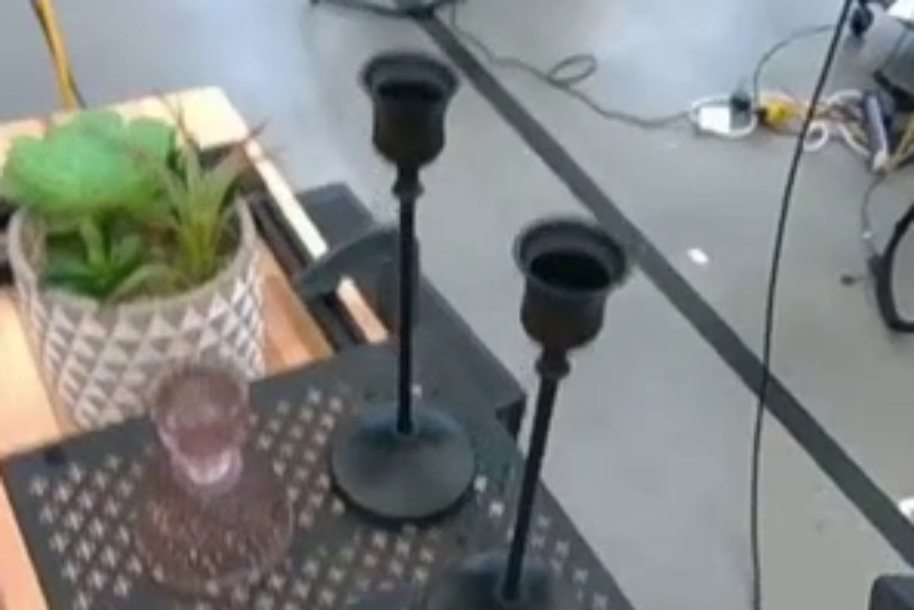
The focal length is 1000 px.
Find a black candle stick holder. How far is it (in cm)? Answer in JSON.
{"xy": [401, 448], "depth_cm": 46.4}
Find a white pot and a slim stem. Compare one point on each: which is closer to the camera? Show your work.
White pot: at (109, 346), depth ≈ 53.8 cm
Slim stem: at (552, 365), depth ≈ 29.8 cm
Comparison: 29.8 < 53.8
Closer to the camera: slim stem
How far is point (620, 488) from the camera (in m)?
1.803
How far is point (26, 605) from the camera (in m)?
0.542
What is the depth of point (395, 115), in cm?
32.3
